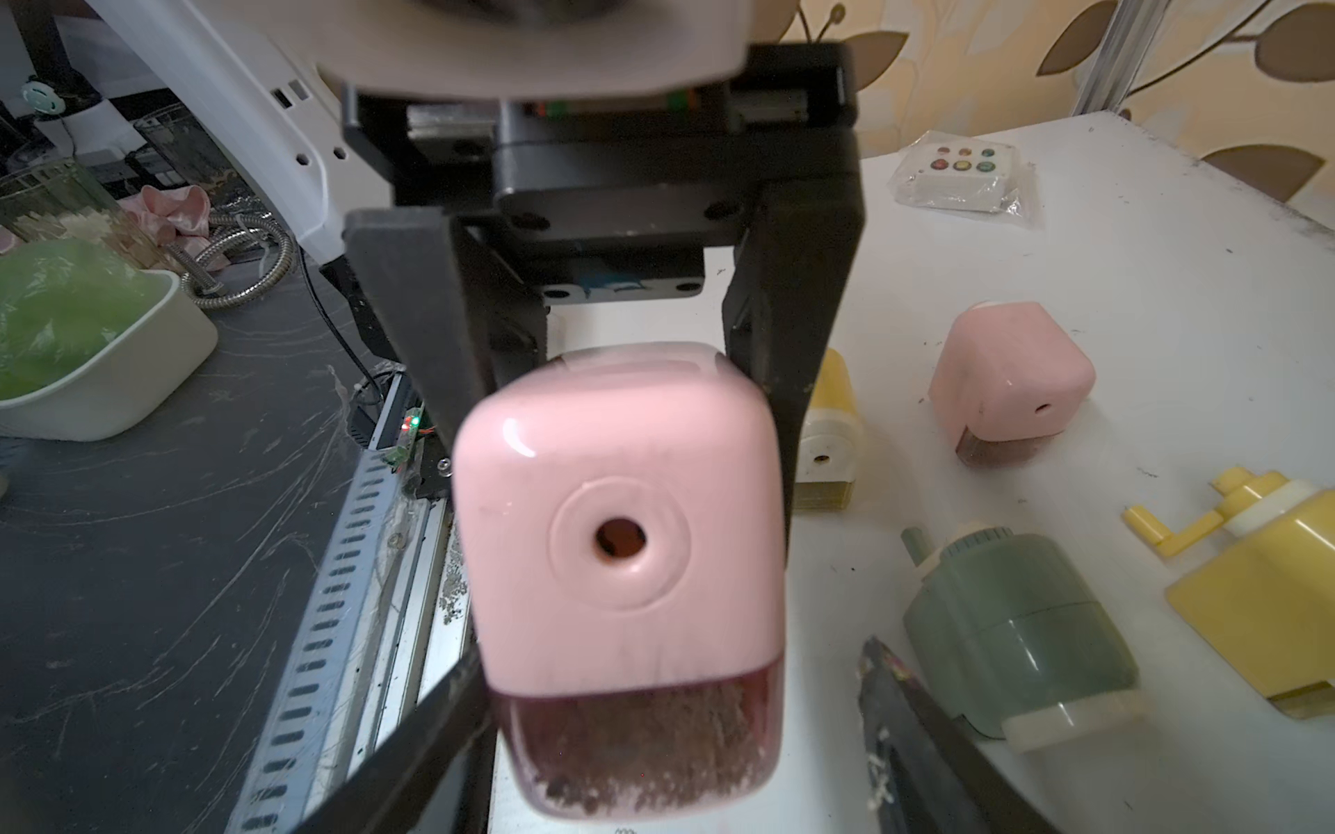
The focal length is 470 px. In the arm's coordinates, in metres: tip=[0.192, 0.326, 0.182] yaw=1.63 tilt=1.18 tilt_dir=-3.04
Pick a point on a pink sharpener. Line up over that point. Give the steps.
Pink sharpener: at (1012, 383)
Going straight down, the gripper lands at: (682, 676)
Offset right in the image ≈ 0.172 m
Offset up in the image ≈ 0.156 m
Image right, in the arm's axes = (cos(yaw), sin(yaw)) = (cos(1.63), sin(1.63)) = (-0.059, 0.998)
Image up, in the arm's axes = (-sin(yaw), cos(yaw)) = (-0.998, -0.059)
Move = offset right × image right + offset up × image up = 0.172 × (-0.059, 0.998) + 0.156 × (-0.998, -0.059) = (-0.166, 0.162) m
Goal = tip + move = (0.192, 0.326) + (-0.166, 0.162) = (0.026, 0.488) m
Distance to move = √((-0.166)² + 0.162²) = 0.232 m
Lined up before the move (within 0.02 m)? 0.232 ≥ 0.02, so no
